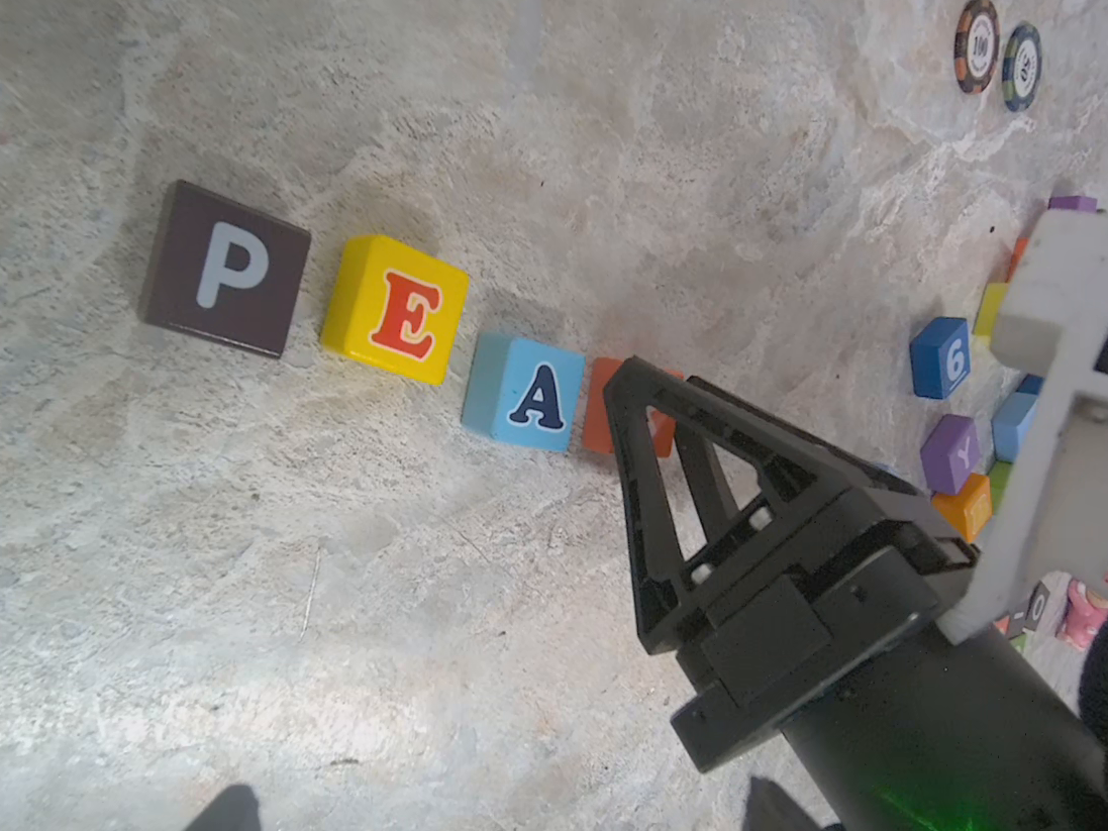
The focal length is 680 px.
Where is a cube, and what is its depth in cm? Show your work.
Location: (525, 378)
Edge pixels: (468, 379), (575, 404)
Size in the image = sqrt((575 - 468)**2 + (404 - 379)**2) = 110 px
Actual size ~ 3.3 cm
Distance = focal length * actual size / size in the image = 680 * 3.3 / 110 = 20.4 cm
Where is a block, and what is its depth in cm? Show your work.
Location: (390, 327)
Edge pixels: (334, 290), (458, 324)
Size in the image = sqrt((458 - 334)**2 + (324 - 290)**2) = 129 px
Actual size ~ 3.2 cm
Distance = focal length * actual size / size in the image = 680 * 3.2 / 129 = 16.9 cm
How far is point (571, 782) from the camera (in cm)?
25.9
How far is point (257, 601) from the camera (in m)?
0.18
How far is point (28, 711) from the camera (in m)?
0.15
